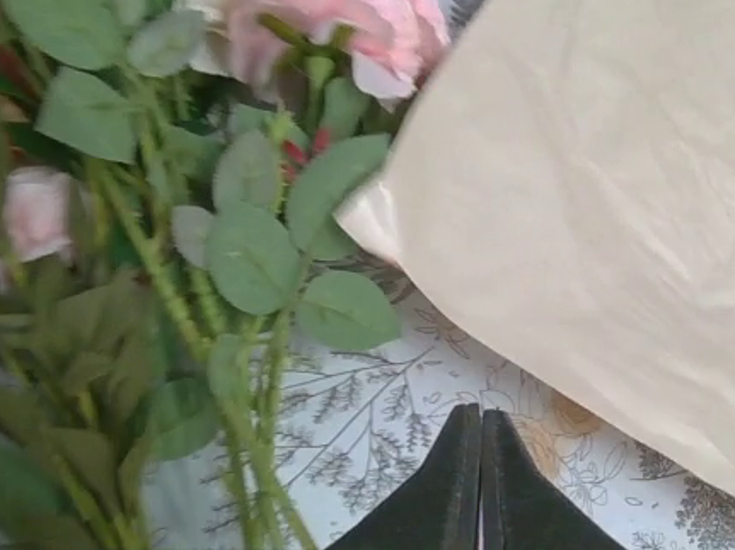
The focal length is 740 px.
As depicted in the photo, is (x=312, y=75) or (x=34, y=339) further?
(x=312, y=75)

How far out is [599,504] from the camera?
31.2 centimetres

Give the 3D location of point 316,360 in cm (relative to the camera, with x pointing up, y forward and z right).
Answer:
(-3.7, 32.0, -2.1)

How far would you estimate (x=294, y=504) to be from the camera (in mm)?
294

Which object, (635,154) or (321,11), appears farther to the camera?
(635,154)

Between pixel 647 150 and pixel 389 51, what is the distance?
148mm

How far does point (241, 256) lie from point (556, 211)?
144 mm

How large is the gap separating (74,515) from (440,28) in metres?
0.24

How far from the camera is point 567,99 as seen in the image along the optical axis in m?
0.35

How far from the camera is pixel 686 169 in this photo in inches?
14.22

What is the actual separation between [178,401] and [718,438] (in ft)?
0.80

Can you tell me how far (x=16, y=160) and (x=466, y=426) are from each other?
0.20 metres

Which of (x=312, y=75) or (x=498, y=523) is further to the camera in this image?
(x=312, y=75)

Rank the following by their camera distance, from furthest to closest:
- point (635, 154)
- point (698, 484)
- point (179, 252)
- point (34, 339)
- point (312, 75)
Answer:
point (635, 154)
point (698, 484)
point (312, 75)
point (179, 252)
point (34, 339)

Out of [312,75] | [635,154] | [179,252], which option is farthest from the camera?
[635,154]

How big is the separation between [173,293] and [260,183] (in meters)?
0.05

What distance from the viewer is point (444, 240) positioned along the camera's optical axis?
0.970 ft

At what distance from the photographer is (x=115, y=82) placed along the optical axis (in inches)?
10.54

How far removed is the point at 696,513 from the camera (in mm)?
315

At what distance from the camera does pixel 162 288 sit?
0.883ft

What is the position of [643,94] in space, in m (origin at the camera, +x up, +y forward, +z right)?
(0.094, 0.368, 0.143)

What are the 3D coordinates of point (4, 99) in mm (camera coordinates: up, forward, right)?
(55, 258, -113)

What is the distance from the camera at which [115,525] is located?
25.2 cm
